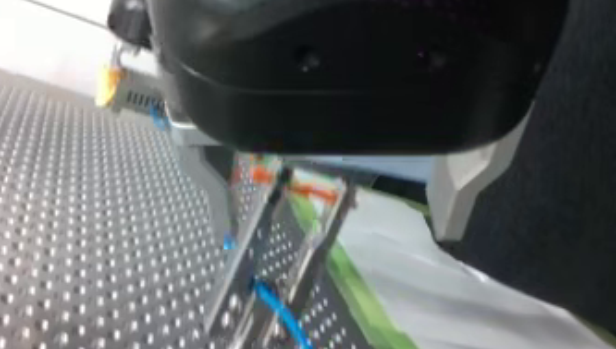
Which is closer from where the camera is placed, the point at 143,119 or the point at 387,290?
the point at 387,290

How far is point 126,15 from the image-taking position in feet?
1.249

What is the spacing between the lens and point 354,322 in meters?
0.466

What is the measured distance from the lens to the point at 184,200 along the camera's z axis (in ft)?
1.835

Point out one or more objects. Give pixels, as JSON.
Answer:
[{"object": "blue cable", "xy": [295, 333]}]

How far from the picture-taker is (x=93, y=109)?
2.353 ft

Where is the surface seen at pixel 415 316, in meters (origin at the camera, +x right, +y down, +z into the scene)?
(0.102, 0.135, 0.532)

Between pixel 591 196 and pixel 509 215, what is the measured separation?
0.350 ft

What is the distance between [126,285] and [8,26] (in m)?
0.910

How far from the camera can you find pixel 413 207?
0.963m

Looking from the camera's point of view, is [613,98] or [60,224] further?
[613,98]

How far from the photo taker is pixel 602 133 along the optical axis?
76.4cm

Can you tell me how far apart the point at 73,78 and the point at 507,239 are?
0.886m

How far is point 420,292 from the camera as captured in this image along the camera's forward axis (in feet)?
1.988

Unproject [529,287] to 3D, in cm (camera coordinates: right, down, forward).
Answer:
(31.7, 16.1, 80.7)

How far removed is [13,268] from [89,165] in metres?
0.213

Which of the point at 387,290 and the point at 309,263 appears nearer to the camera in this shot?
the point at 309,263

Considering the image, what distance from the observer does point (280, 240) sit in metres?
0.563
